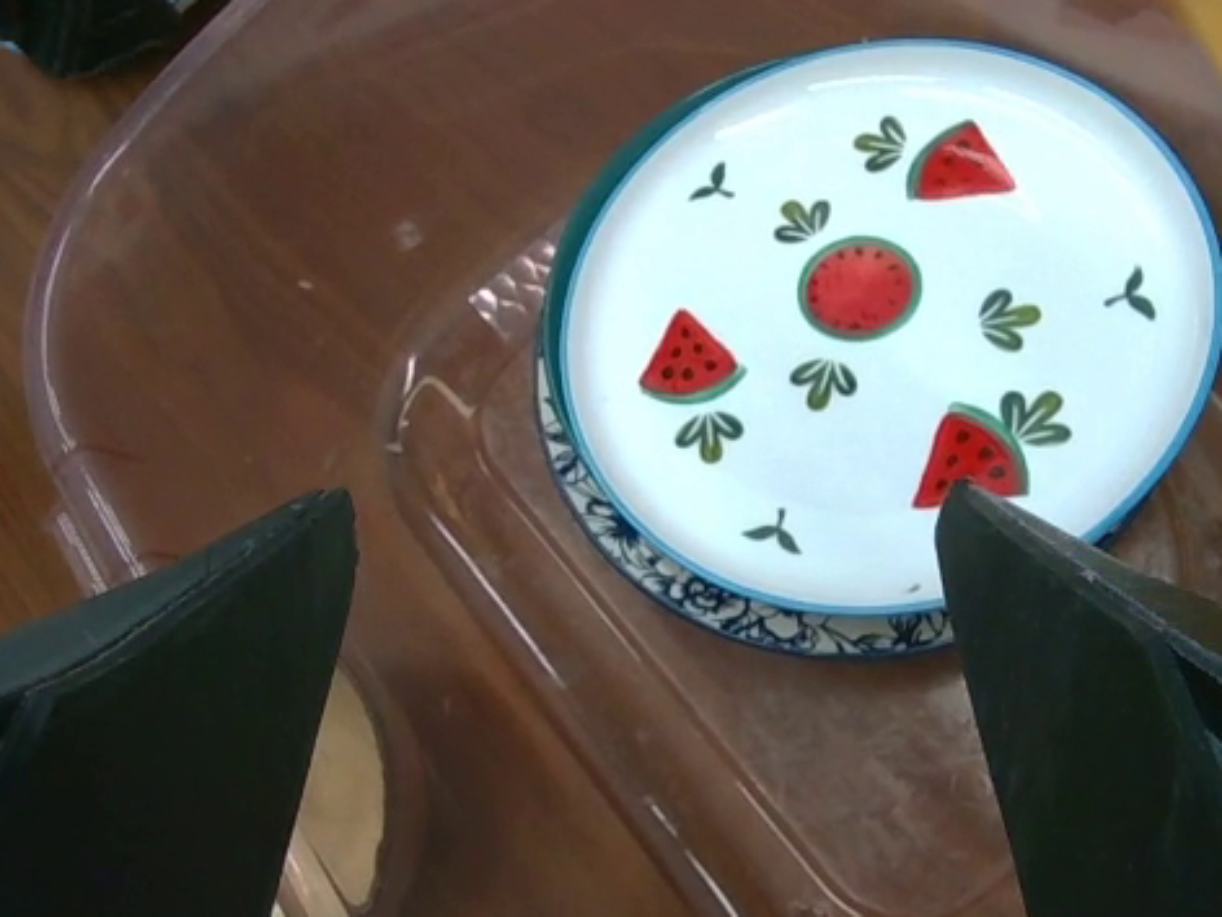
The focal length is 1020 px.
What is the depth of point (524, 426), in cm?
42.4
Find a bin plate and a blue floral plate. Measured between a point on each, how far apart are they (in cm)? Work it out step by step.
Bin plate: pixel (891, 306), depth ≈ 32.5 cm
Blue floral plate: pixel (638, 540), depth ≈ 33.6 cm
Offset across the image ≈ 11.1 cm
Depth offset = 33.6 - 32.5 = 1.1 cm
Total distance = √(offset across the image² + depth offset²) = √(11.1² + 1.1²) = 11.2 cm
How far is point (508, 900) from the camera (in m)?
0.362
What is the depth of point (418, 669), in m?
0.402
